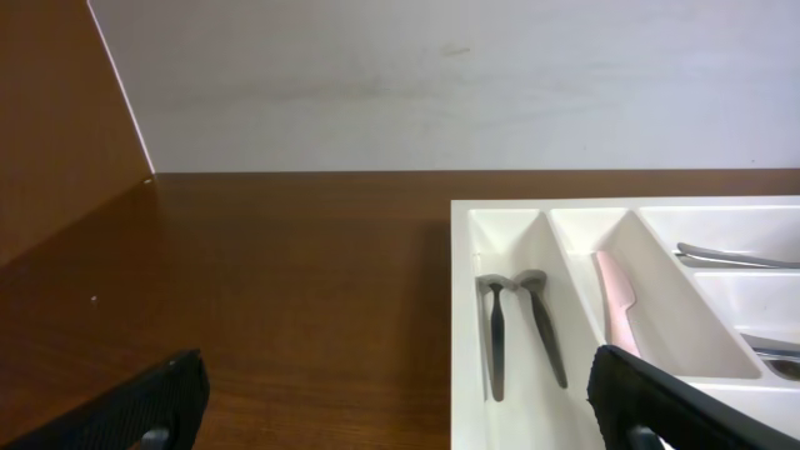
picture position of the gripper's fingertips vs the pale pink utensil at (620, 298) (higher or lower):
lower
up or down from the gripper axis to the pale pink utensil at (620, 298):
down
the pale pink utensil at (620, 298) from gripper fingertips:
0.31 m
